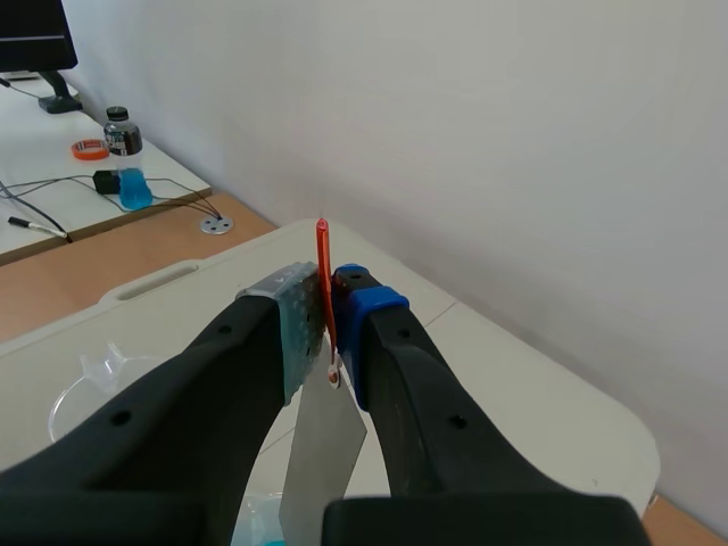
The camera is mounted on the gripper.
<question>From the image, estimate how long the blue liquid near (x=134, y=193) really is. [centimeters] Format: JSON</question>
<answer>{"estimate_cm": 9.2}</answer>
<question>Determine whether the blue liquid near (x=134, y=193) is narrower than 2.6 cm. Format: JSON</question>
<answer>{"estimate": false}</answer>
